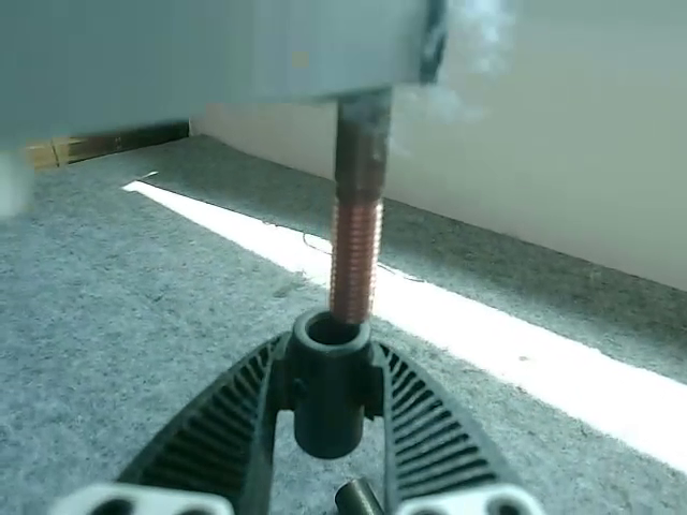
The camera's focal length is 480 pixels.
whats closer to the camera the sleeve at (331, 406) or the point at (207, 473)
point at (207, 473)
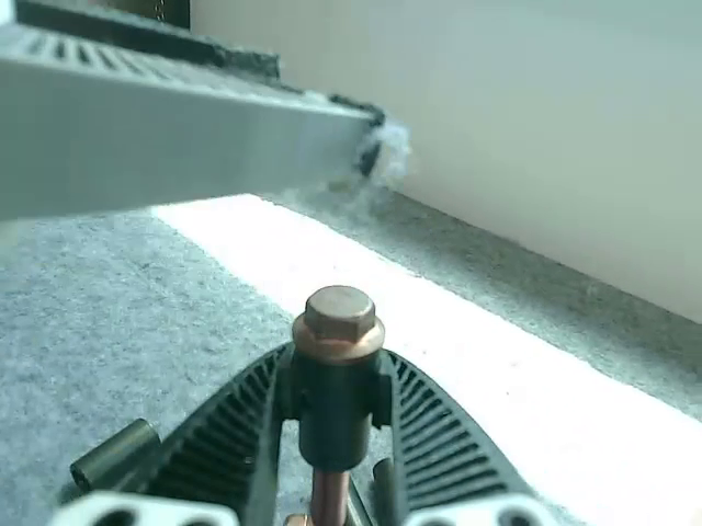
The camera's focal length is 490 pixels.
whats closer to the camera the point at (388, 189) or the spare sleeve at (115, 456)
spare sleeve at (115, 456)
